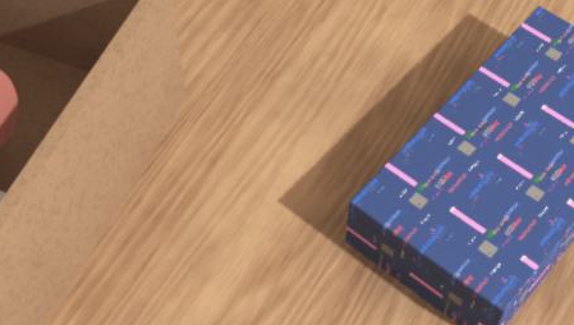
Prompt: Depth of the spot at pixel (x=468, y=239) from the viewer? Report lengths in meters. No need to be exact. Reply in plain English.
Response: Roughly 0.59 metres.

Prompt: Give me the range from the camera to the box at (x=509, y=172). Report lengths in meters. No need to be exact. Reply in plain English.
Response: Its depth is about 0.62 metres.

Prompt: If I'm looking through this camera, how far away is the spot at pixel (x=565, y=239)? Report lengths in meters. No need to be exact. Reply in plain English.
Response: I'd say 0.61 metres.

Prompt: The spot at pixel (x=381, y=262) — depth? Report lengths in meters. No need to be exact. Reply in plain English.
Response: 0.64 metres.

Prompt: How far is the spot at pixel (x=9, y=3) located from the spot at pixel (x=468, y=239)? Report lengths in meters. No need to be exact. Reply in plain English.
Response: Looks like 0.36 metres.

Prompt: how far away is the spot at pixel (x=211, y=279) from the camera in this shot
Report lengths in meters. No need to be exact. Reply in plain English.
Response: I'd estimate 0.64 metres.

